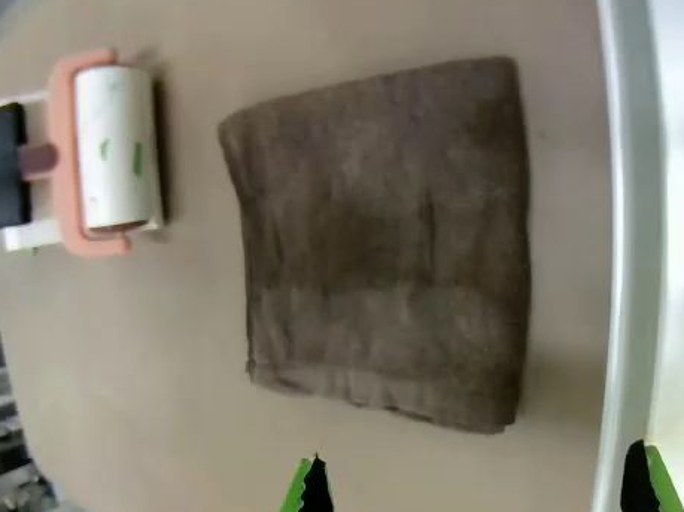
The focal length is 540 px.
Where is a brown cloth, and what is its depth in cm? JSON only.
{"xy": [380, 186], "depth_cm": 24.3}
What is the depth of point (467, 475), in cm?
25.4
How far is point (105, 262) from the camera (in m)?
0.411
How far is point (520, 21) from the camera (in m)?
0.195
